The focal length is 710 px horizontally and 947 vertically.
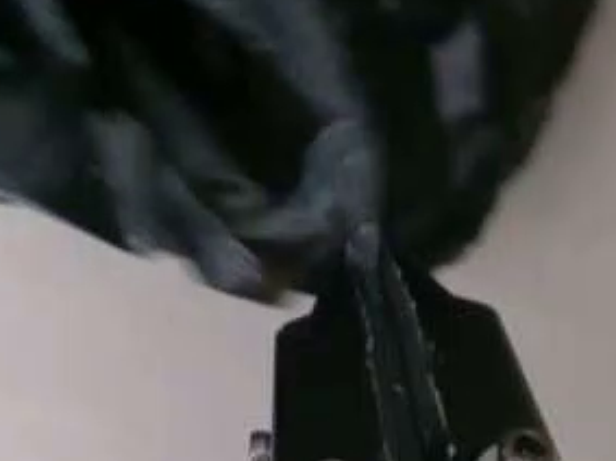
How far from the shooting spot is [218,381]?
0.569 metres

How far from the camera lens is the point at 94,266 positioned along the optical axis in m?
0.529

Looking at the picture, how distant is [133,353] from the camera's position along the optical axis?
0.570 metres

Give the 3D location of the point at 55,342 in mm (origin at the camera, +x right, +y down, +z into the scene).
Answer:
(-211, 70, 579)

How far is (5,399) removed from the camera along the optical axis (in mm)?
623

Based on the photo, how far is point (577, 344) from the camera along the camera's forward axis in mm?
491

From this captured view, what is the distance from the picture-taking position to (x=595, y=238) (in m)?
0.451

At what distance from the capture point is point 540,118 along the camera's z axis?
403 millimetres

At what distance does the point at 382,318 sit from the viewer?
0.404ft

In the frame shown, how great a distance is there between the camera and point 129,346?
22.33 inches
